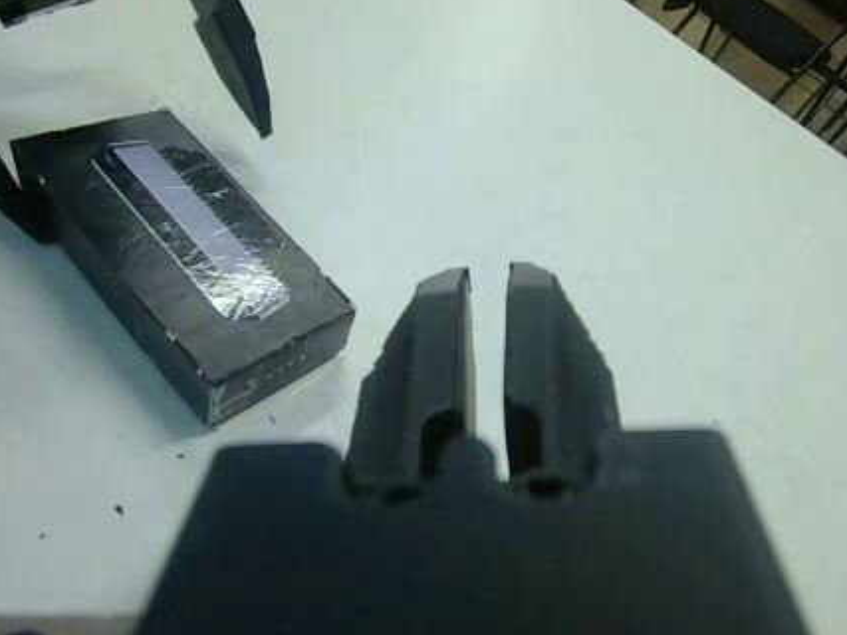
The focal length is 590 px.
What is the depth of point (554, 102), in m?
0.421
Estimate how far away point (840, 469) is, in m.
0.276
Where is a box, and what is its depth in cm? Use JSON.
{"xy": [213, 288], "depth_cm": 18.7}
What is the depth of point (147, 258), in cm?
18.6
